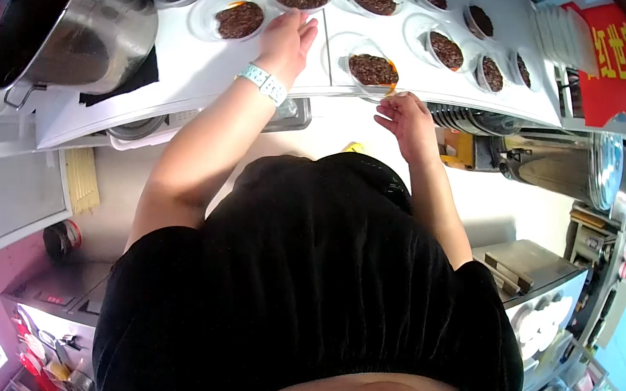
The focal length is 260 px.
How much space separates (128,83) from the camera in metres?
0.363

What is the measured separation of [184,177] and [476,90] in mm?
543

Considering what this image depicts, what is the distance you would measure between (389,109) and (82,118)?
59.9 centimetres

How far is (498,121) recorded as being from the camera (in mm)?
639

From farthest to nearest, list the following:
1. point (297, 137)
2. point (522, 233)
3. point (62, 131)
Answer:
point (522, 233)
point (297, 137)
point (62, 131)

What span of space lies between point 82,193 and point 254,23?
142.2cm

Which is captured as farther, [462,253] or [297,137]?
[297,137]

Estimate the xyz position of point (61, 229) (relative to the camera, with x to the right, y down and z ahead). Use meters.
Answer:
(-1.672, 0.201, 1.126)

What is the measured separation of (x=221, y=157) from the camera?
0.977 ft

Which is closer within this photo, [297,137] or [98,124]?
[98,124]

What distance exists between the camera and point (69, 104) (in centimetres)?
35.0

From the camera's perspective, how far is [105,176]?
49.62 inches

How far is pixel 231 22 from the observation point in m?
0.358

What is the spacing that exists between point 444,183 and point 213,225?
13.43 inches

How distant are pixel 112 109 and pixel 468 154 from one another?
1316 millimetres

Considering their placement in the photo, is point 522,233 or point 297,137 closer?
point 297,137

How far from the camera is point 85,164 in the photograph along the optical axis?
3.568 feet

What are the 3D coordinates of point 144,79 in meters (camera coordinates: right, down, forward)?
(-0.297, -0.219, 0.367)

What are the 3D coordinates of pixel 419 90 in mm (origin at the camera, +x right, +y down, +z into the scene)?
(196, -190, 419)

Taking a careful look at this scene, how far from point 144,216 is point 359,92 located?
36.8 centimetres

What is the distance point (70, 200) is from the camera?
963 mm

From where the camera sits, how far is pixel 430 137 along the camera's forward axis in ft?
1.153

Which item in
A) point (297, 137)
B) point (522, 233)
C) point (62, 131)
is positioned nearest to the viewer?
point (62, 131)
